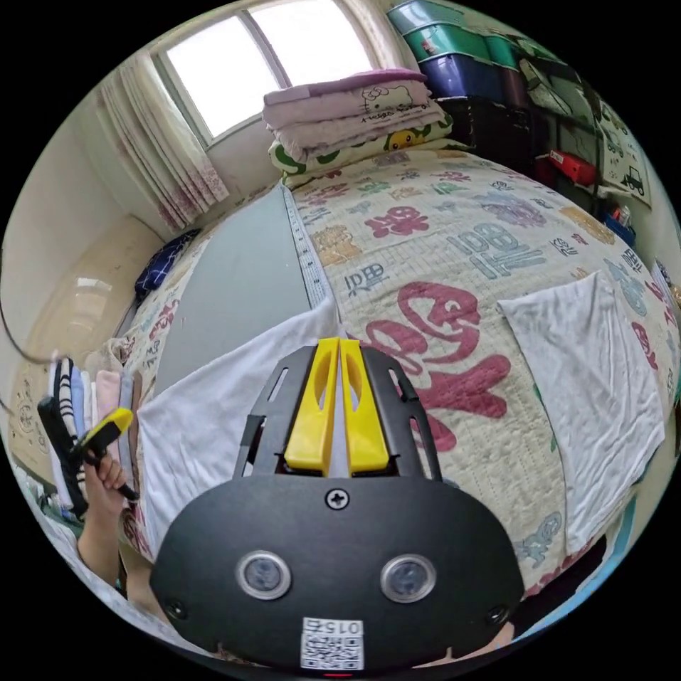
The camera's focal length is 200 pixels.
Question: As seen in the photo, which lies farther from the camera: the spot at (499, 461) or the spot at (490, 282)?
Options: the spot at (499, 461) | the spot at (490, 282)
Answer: the spot at (490, 282)

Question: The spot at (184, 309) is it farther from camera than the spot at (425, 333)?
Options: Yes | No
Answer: Yes

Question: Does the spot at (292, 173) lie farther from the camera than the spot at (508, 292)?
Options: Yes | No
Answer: Yes

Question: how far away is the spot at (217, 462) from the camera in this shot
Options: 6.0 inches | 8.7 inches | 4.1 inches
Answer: 8.7 inches

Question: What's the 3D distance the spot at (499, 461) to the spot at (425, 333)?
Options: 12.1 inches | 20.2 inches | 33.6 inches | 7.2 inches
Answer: 7.2 inches

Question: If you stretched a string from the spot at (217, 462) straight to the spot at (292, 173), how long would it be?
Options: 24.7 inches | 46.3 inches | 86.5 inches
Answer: 46.3 inches

